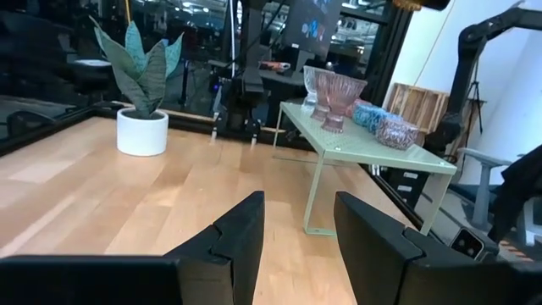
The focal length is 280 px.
Prompt: Before grasping, the arm should get the pink ribbed holder at 398,131 into the image centre. Should the camera yaw right or left?
Response: right

Prompt: Say the pink ribbed holder at 398,131 is blown rightward. Does it drift toward the edge or the middle of the image?
Response: the edge

